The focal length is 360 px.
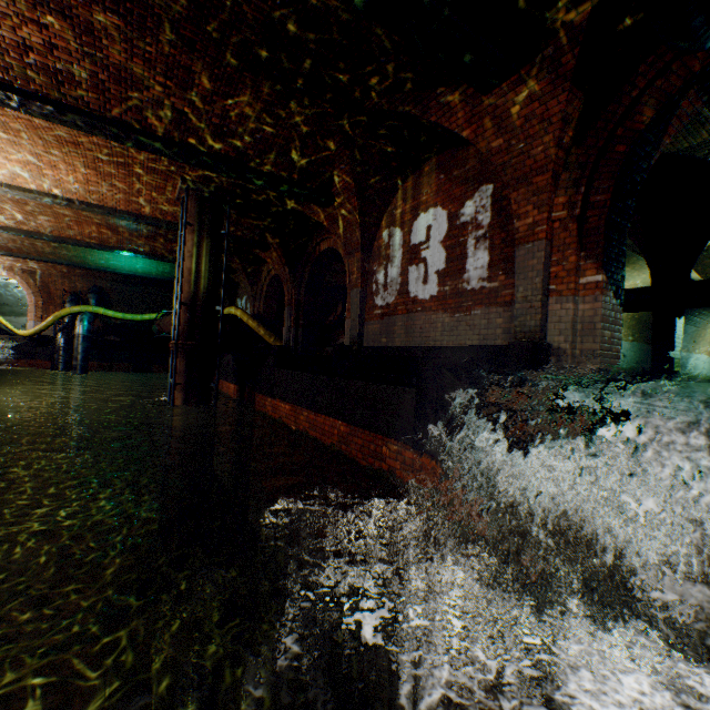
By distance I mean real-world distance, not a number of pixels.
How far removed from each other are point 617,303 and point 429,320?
3235 millimetres

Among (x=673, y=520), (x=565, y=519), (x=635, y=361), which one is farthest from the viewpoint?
(x=635, y=361)

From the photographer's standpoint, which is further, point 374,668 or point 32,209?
point 32,209

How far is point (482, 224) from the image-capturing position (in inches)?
254

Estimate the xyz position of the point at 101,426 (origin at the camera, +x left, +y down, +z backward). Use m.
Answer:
(14.85, 4.19, -20.80)

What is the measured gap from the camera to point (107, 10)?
4.75 metres

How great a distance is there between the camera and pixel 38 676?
19.3 feet

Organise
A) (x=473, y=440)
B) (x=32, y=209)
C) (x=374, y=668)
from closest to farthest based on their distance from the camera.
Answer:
(x=473, y=440) → (x=374, y=668) → (x=32, y=209)

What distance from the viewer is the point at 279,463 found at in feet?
26.7

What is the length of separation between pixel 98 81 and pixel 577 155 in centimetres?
755

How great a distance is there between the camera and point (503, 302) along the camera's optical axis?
599 centimetres

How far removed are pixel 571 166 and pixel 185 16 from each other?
5.66 meters

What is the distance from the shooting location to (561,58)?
4398mm

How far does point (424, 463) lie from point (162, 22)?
22.4 ft

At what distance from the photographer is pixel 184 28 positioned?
4.94 metres

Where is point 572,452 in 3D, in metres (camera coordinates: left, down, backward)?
(-1.83, 0.82, -2.99)

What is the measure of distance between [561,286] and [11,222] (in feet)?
57.8

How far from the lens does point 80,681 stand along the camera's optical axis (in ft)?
19.4

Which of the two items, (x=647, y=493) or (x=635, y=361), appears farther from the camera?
(x=635, y=361)

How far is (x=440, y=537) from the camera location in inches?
154

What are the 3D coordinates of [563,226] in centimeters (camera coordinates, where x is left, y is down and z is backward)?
(-300, -185, -511)

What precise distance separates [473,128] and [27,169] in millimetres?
10755

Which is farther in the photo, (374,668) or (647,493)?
(374,668)
